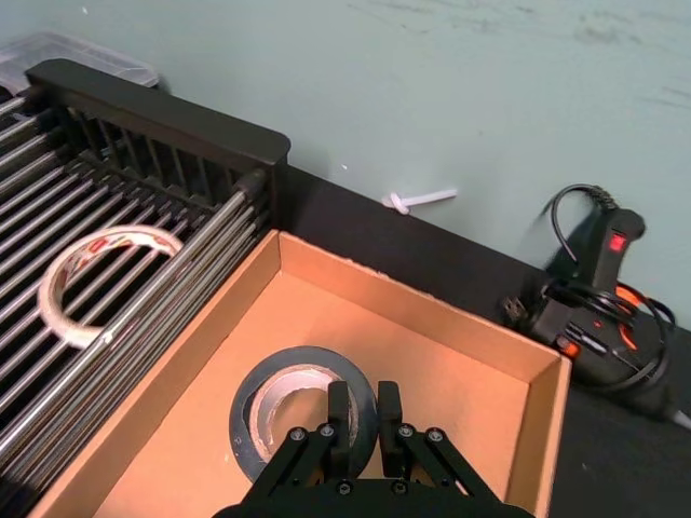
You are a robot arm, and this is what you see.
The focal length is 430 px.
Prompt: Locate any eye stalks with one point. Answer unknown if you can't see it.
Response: unknown

Prompt: dist the point at [191, 192] to the point at [285, 376], in cm? Just the number.
Response: 20.4

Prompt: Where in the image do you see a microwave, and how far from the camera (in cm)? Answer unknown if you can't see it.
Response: unknown

Prompt: How far from the point at [632, 58] is the point at [225, 327], in cm? Just the number.
Response: 28.0

